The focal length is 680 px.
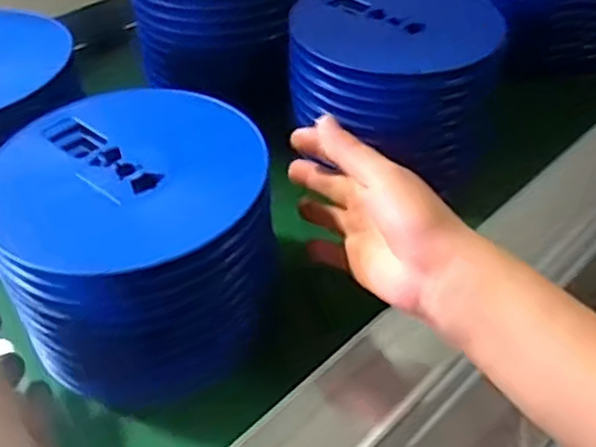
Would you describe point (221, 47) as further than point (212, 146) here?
Yes

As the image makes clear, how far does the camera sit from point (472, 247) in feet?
1.215

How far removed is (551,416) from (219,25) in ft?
1.507

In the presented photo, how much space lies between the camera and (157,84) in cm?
66.7

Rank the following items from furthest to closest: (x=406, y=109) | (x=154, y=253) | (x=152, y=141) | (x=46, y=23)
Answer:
(x=46, y=23) > (x=406, y=109) > (x=152, y=141) > (x=154, y=253)

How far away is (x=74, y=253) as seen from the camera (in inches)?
16.08

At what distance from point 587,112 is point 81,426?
58.7cm

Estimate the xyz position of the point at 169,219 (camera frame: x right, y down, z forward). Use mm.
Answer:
(-77, -2, 413)

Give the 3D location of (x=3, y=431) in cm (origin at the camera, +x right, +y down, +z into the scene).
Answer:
(-12.5, 8.8, 29.3)

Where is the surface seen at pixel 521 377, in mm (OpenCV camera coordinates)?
(119, 82, 362)

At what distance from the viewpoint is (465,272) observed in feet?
1.200

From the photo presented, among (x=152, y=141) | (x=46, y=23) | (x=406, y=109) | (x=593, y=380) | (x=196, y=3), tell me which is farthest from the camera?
(x=196, y=3)

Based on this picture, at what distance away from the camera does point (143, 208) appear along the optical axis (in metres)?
0.414

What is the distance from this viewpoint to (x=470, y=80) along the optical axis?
584 mm

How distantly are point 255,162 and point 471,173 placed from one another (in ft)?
0.884

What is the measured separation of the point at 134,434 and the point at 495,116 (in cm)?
39.2

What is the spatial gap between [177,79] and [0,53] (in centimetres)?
17.2

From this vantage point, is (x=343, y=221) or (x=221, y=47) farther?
(x=221, y=47)

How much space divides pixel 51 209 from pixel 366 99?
0.789 feet

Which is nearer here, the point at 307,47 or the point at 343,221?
the point at 343,221

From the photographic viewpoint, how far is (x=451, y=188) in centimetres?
63.4

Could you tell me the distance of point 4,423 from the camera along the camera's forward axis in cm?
29.6

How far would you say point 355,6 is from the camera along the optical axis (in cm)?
59.4
